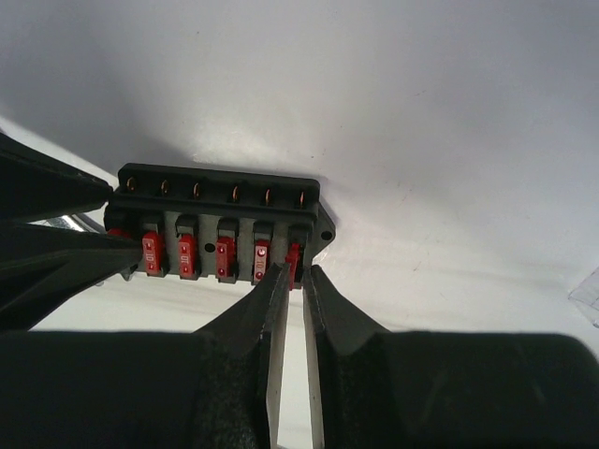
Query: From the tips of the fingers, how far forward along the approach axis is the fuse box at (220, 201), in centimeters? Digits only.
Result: 2.8
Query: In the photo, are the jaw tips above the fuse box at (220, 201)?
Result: no
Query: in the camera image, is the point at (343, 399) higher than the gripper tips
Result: no
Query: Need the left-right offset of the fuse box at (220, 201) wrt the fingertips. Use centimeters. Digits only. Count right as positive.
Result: -3.0
